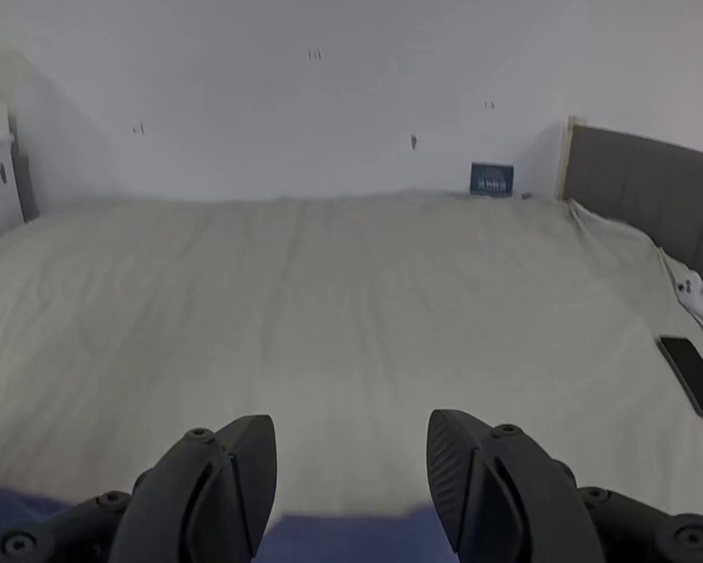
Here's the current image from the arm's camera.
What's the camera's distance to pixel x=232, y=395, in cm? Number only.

33.0

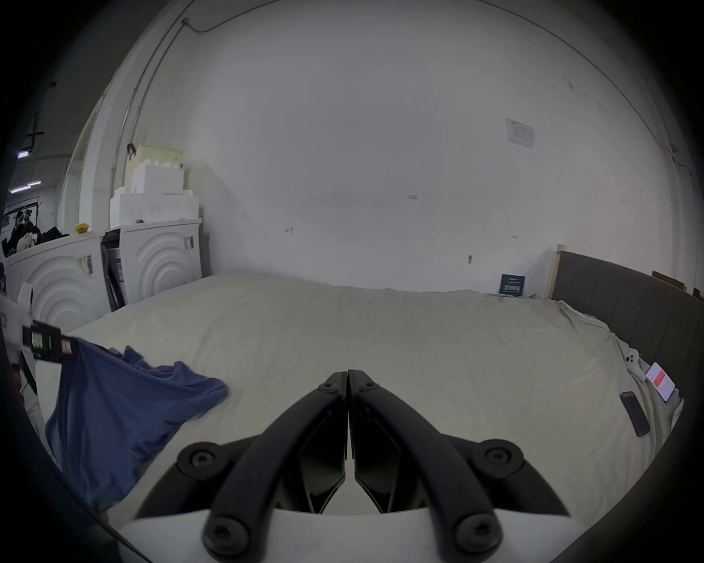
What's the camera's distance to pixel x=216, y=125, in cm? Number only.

96.5

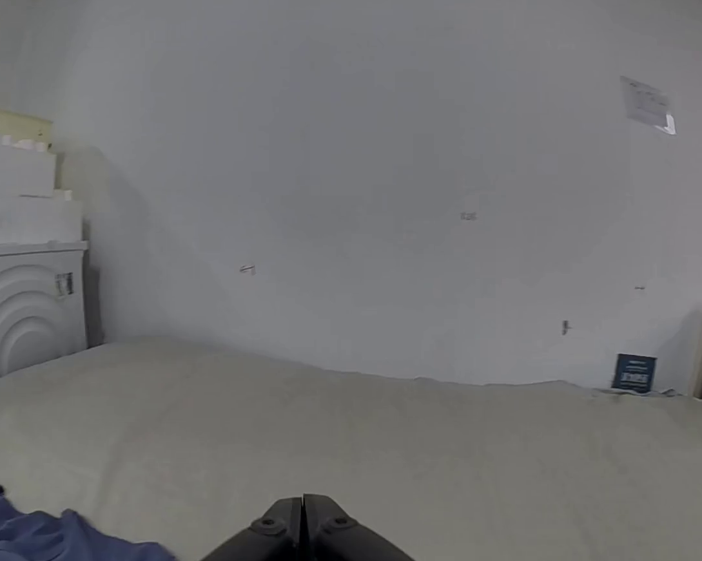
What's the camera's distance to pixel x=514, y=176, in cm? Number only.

99.6

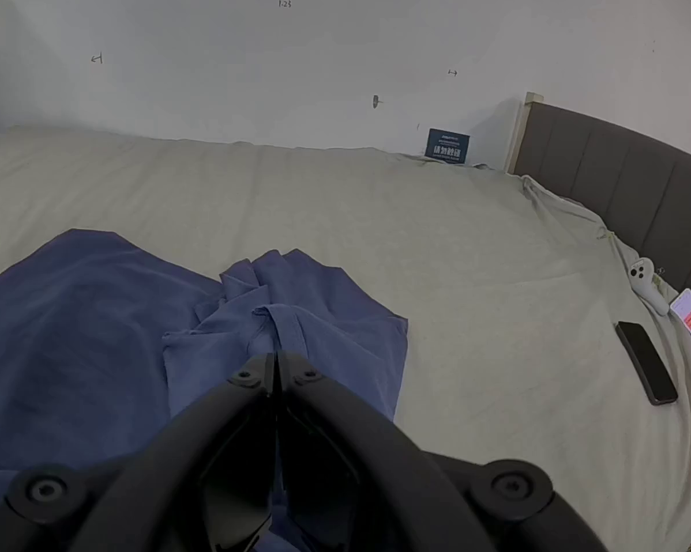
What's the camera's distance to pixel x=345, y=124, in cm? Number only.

101.4

